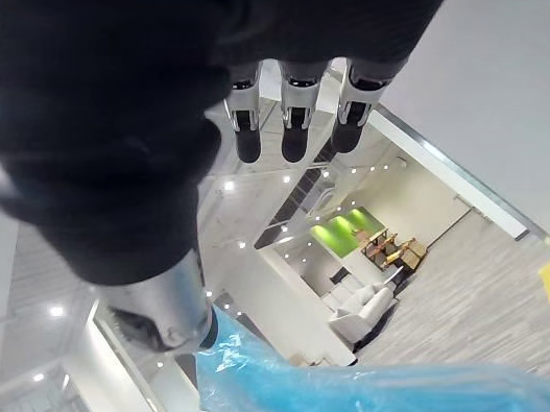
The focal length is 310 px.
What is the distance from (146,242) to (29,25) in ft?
0.139

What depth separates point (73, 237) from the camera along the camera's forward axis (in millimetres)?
63

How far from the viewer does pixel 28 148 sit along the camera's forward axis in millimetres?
48

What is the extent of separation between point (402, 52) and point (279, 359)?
4.77 inches

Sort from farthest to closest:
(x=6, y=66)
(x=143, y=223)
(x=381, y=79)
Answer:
(x=381, y=79)
(x=143, y=223)
(x=6, y=66)

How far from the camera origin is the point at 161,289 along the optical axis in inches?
3.80

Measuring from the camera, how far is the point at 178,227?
79mm

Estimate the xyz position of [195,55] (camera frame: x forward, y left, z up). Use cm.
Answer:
(5.1, 1.3, 2.4)

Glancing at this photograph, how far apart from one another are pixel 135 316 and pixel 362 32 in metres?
0.094

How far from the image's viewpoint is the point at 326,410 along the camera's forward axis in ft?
0.366

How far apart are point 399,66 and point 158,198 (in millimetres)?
88

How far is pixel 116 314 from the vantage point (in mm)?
90

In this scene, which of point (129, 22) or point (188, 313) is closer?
point (129, 22)

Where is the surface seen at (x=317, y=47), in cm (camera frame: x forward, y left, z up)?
(7.6, -1.0, 3.7)

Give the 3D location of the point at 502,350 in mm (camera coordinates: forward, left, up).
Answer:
(2024, -1480, -945)

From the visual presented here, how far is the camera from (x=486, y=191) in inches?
54.33

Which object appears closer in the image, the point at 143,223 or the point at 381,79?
the point at 143,223

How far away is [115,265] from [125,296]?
2.2cm

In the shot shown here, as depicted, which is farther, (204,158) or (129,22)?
(204,158)

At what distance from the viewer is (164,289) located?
9.7 cm

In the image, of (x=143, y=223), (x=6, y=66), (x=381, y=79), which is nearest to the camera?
(x=6, y=66)

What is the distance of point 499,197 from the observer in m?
1.348
